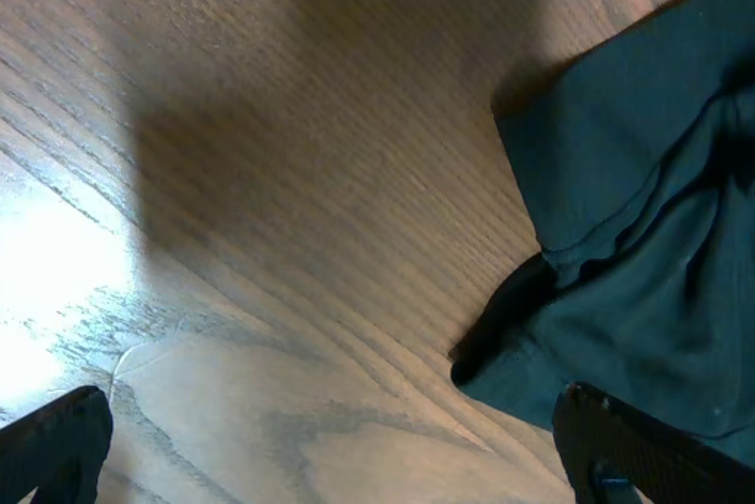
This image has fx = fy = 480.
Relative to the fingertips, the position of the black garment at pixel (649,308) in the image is higher.
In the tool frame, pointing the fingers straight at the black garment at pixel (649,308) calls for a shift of 153 mm to the right and 57 mm down.
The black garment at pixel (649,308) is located 202 mm from the end effector's fingertips.
